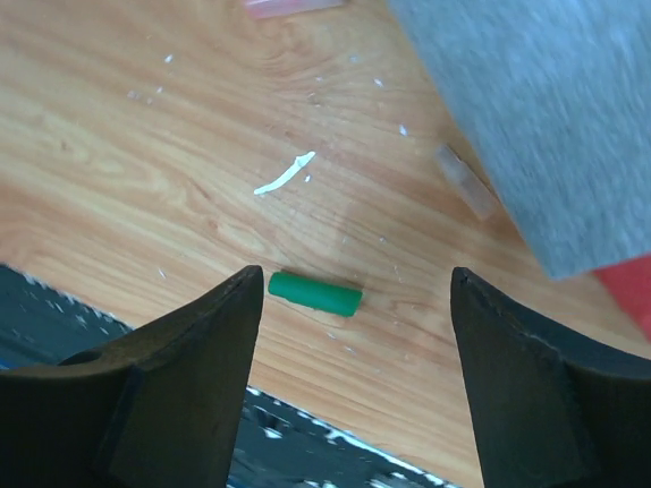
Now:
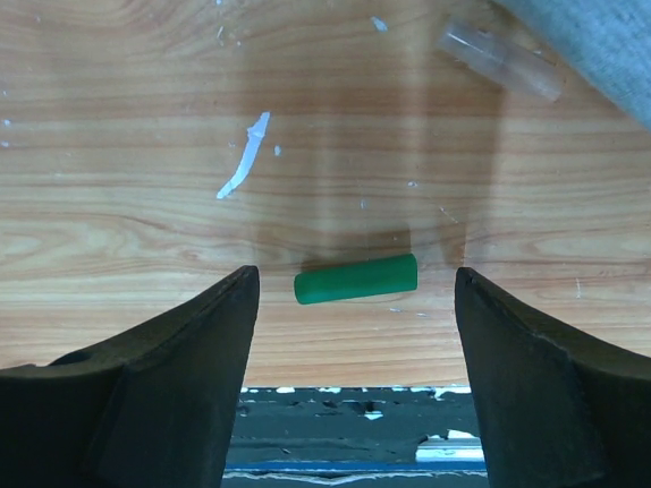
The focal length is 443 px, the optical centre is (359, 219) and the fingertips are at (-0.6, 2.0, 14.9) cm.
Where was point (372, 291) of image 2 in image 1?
[321, 306]
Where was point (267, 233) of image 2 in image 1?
[272, 232]
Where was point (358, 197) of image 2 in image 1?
[344, 234]
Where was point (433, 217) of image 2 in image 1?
[387, 271]
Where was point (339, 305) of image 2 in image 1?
[293, 312]
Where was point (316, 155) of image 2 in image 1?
[330, 193]
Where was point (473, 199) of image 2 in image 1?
[416, 269]
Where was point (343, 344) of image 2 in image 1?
[280, 349]
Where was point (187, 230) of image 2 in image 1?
[222, 206]
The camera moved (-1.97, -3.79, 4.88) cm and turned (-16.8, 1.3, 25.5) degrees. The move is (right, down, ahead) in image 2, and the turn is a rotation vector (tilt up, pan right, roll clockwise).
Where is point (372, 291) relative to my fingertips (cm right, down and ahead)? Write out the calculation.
Match in image 1: (321, 306)
Lens distortion: small
Without the rotation = (321, 306) rotated by (16.8, -1.3, -25.5) degrees = (324, 189)
Disparity in y = 189 - 291 = -102 px
Pixels from centre = 189 - 219 = -30 px
Depth = (focal length * move down - pixels from centre * move ahead) / disparity = (443 * (-3.79) - (-30) * 4.88) / (-102) = (-1678.97 - (-146.4)) / (-102) = -1532.57 / (-102) = 15.0 cm
Right of the camera = (x - centre x) * depth / focal length = (372 - 359) * 15.0 / 443 = 0.4 cm
Down from the camera = (y - centre y) * depth / focal length = (291 - 219) * 15.0 / 443 = 2.4 cm
Offset = (right, down, depth) - fingertips = (0.4, 2.4, 15.0) - (-0.6, 2.0, 14.9) = (1.0, 0.4, 0.1) cm
Is that point where the fingertips would close? yes
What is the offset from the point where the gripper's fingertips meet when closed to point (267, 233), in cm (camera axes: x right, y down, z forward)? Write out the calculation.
Match in image 1: (272, 232)
Lens distortion: small
Without the rotation = (272, 232) rotated by (16.8, -1.3, -25.5) degrees = (245, 144)
Disparity in y = 144 - 233 = -89 px
Pixels from centre = 144 - 219 = -75 px
Depth = (focal length * move down - pixels from centre * move ahead) / disparity = (443 * (-3.79) - (-75) * 4.88) / (-89) = (-1678.97 - (-366)) / (-89) = -1312.97 / (-89) = 14.8 cm
Right of the camera = (x - centre x) * depth / focal length = (267 - 359) * 14.8 / 443 = -3.1 cm
Down from the camera = (y - centre y) * depth / focal length = (233 - 219) * 14.8 / 443 = 0.5 cm
Offset = (right, down, depth) - fingertips = (-3.1, 0.5, 14.8) - (-0.6, 2.0, 14.9) = (-2.5, -1.5, -0.1) cm
Is that point where the fingertips would close? maybe
